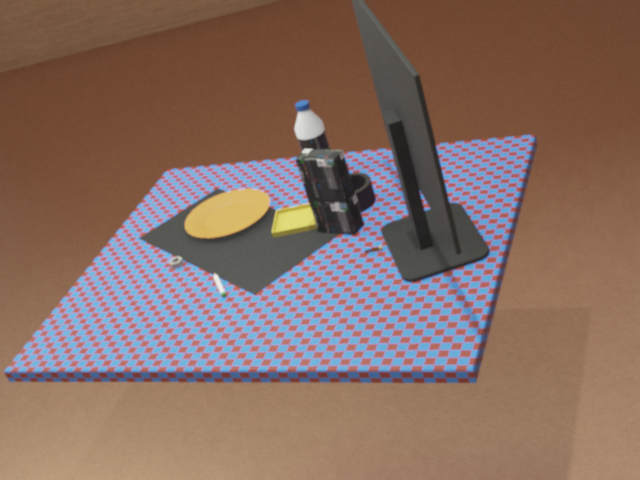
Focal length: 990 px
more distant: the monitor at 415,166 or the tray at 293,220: tray
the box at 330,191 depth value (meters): 1.96
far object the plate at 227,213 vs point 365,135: point 365,135
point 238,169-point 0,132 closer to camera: point 238,169
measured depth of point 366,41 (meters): 1.89
